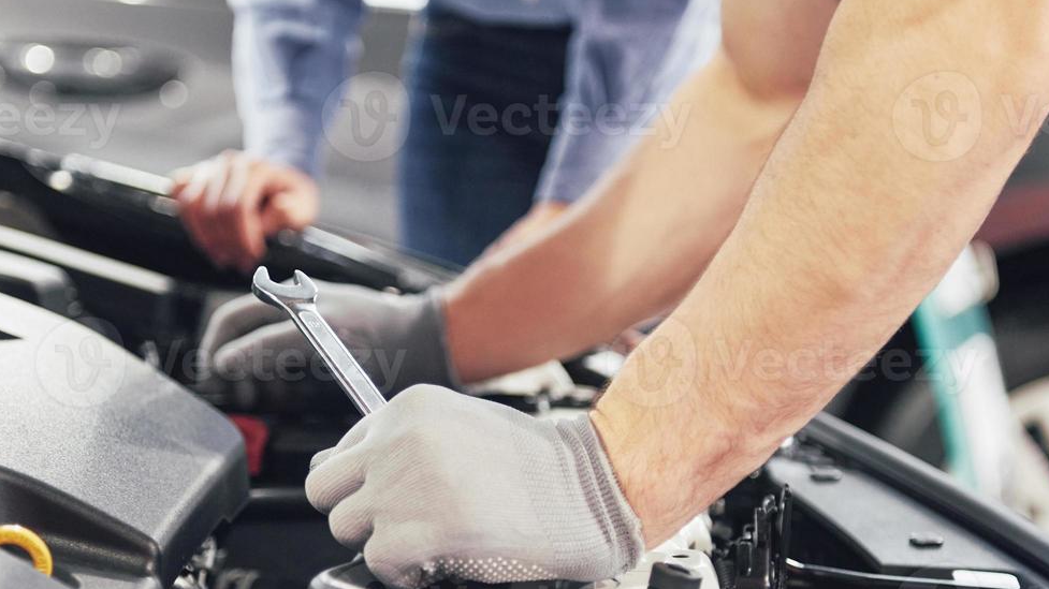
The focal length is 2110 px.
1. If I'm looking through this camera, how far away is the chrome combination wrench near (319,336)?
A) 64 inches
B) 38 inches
B
